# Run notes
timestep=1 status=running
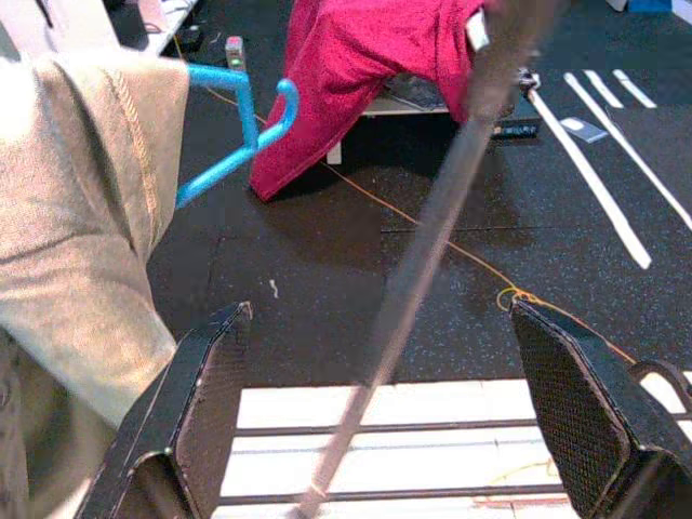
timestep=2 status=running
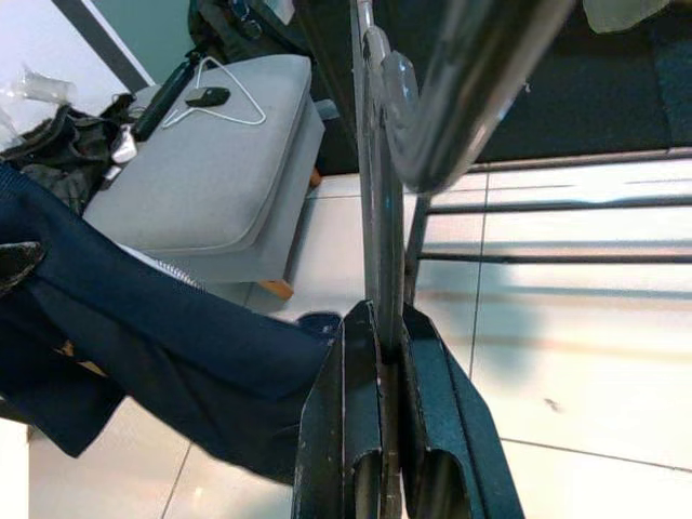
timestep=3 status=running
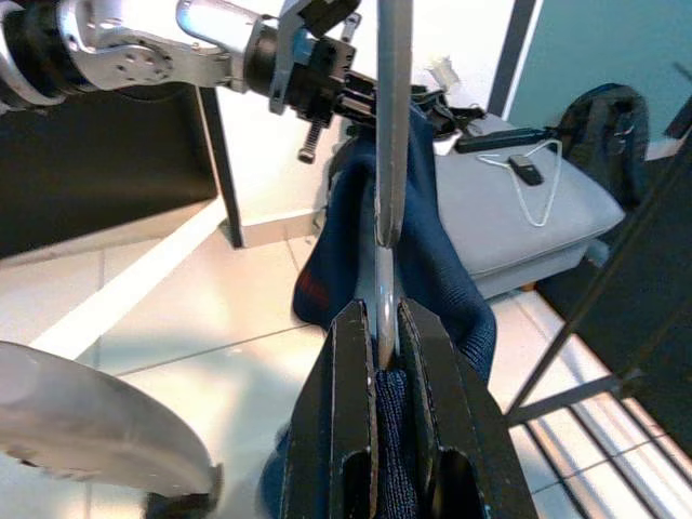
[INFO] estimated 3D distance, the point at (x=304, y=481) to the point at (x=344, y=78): 27.3 cm
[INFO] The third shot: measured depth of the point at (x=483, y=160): 104.4 cm
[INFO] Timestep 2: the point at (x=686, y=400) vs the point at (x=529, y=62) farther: the point at (x=686, y=400)
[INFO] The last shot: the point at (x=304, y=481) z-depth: 6.3 cm
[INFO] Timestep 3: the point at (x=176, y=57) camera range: 28.0 cm
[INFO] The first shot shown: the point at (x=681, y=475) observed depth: 6.4 cm
